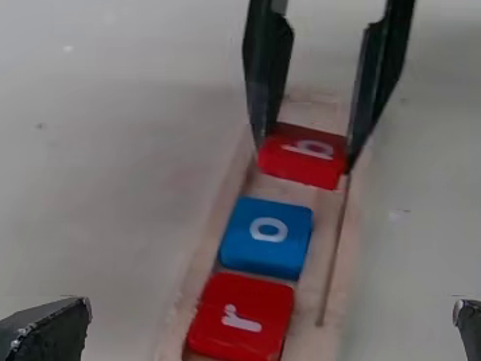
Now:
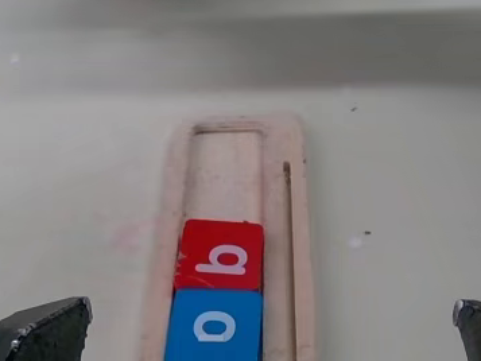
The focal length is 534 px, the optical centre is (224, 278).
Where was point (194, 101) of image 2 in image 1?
hidden
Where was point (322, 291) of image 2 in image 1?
[356, 249]
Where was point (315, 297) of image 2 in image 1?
[349, 252]
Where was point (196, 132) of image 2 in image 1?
hidden
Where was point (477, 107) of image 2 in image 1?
out of view
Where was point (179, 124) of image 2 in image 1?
hidden
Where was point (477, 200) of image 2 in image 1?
out of view
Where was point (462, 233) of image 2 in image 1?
out of view
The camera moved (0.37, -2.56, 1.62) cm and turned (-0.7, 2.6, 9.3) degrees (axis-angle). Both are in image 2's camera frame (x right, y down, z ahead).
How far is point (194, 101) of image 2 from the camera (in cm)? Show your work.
In image 1: hidden, so can't triangulate
Estimated depth ~ 25.5 cm
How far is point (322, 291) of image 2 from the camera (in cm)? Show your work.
In image 1: (356, 249)
Lens distortion: small
Without the rotation = (356, 249) rotated by (0.7, -2.6, -9.3) degrees = (324, 224)
Shift in y = 224 - 291 = -67 px
Pixels from centre = 224 - 278 = -54 px
Depth = (focal length * move down - pixels from centre * move ahead) / shift = (534 * (-2.56) - (-54) * 1.62) / (-67) = (-1367.04 - (-87.48)) / (-67) = -1279.56 / (-67) = 19.1 cm
